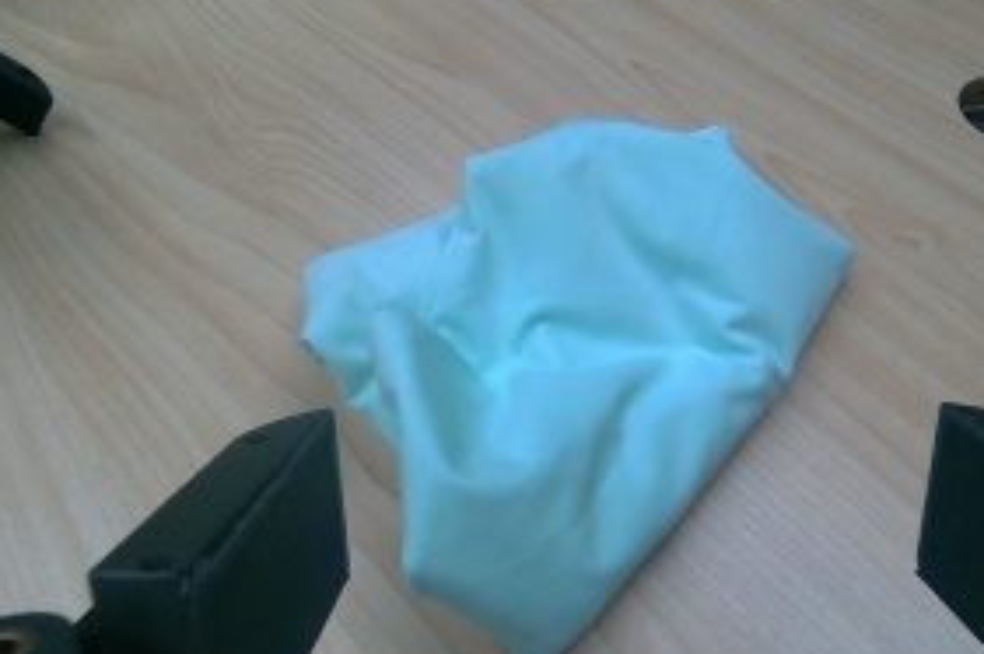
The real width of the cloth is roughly 0.115 metres.
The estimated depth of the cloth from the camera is 0.197 metres.
